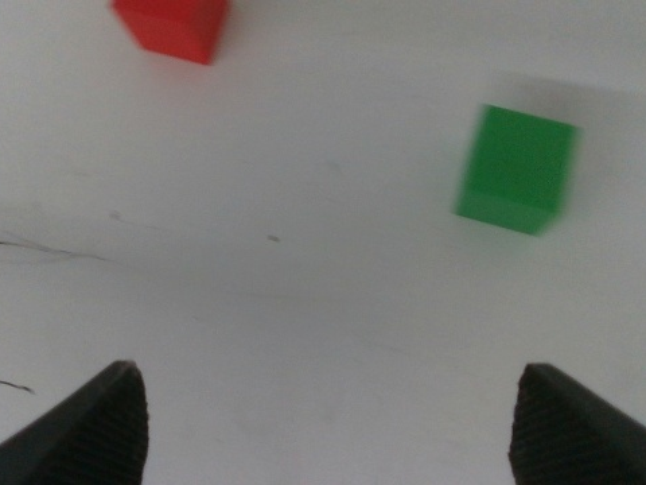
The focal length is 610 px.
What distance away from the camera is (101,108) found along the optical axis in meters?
0.39

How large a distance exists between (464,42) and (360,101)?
7.7cm

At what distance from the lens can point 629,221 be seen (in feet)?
1.17

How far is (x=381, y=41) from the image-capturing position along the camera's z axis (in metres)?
0.40

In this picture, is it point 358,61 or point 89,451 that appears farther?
point 358,61

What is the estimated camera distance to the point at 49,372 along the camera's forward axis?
36.5 centimetres

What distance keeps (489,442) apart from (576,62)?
0.764ft

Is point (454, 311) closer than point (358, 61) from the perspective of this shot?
Yes

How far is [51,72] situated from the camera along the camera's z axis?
40.0 centimetres

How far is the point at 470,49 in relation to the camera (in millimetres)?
390

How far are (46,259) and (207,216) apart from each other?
0.11 metres

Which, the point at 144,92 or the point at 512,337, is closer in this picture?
the point at 512,337

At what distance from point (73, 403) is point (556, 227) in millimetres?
319

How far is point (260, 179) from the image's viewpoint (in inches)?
14.92

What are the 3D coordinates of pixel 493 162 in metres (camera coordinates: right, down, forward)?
(0.088, -0.041, 0.318)

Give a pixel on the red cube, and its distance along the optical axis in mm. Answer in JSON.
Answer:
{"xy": [172, 27], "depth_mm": 363}

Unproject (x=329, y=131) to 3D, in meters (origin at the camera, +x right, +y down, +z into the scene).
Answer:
(0.004, -0.070, 0.383)

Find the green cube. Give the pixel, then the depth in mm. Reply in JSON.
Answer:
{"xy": [516, 170], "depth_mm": 315}

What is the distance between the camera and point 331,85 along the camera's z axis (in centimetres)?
39.0
